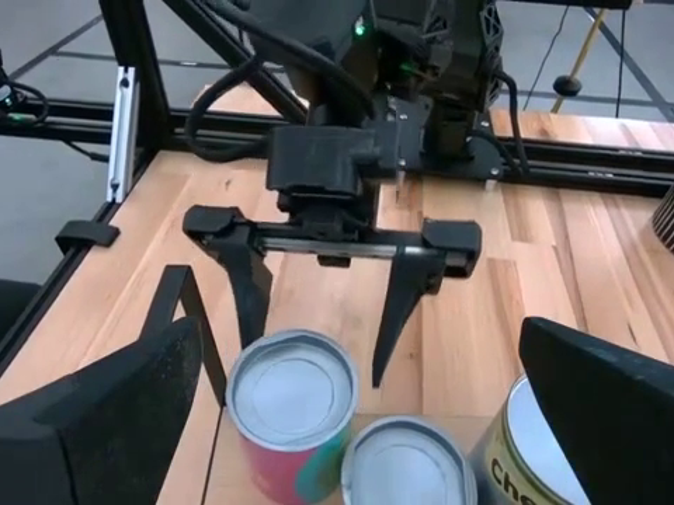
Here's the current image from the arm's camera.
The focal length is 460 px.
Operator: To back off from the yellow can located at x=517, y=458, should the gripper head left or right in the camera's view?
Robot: Left
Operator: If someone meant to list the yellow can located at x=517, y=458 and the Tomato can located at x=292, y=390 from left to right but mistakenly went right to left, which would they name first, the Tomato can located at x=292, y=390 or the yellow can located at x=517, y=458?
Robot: The yellow can
